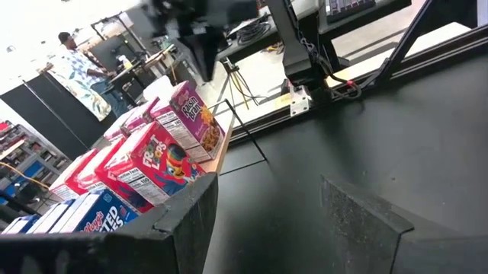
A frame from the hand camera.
To reach the pink Raisin Bran cereal box at pixel x=184, y=115, the blue cereal box at pixel x=102, y=214 would have to move horizontally in the image, toward the right.
The way the pink Raisin Bran cereal box at pixel x=184, y=115 must go, vertically in the frame, to land at the red box at pixel x=65, y=187 is down.
On the horizontal axis of the image, the gripper is positioned relative to the red box at pixel x=65, y=187 on the right.
